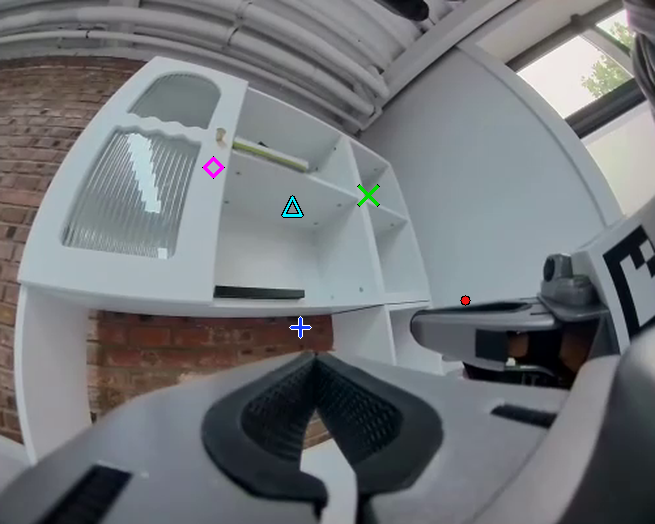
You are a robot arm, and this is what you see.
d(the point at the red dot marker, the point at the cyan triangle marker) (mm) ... 915
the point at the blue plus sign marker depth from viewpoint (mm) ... 668
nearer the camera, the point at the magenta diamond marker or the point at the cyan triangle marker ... point at the magenta diamond marker
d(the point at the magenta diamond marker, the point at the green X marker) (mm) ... 771
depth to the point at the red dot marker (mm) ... 873
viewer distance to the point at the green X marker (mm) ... 941
